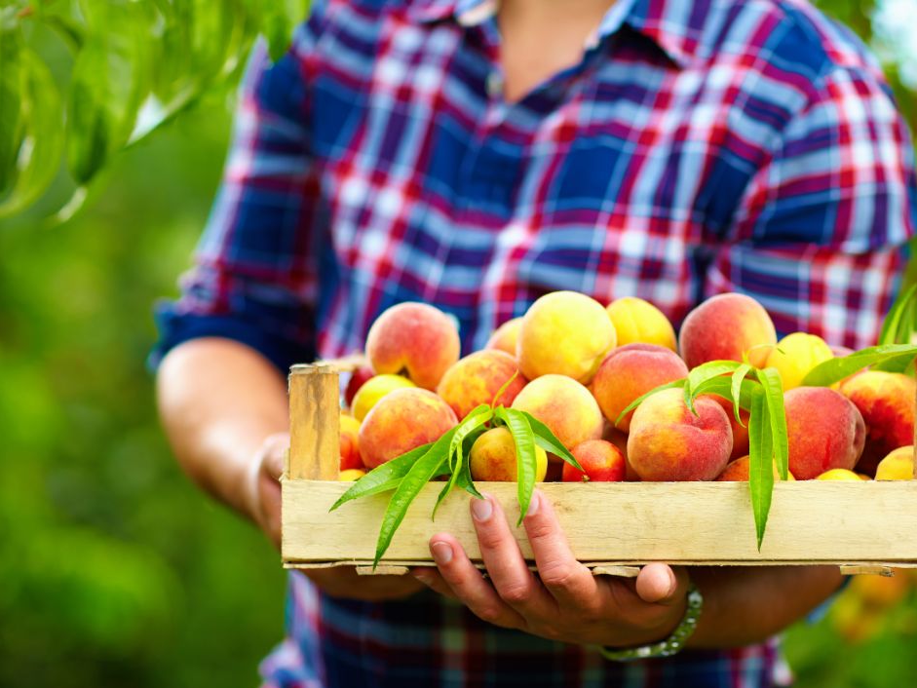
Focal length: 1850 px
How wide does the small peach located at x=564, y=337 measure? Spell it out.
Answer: seven centimetres
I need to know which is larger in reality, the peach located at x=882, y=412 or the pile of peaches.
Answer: the pile of peaches
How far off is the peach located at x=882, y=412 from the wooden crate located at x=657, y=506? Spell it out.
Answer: eighteen centimetres
